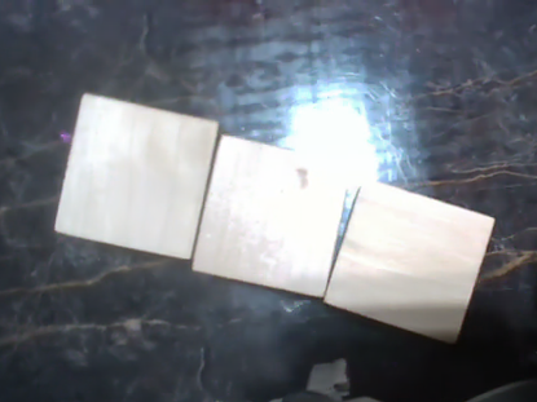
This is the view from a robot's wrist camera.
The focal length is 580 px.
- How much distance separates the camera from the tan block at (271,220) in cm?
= 20.9
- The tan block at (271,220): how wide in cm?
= 4.7
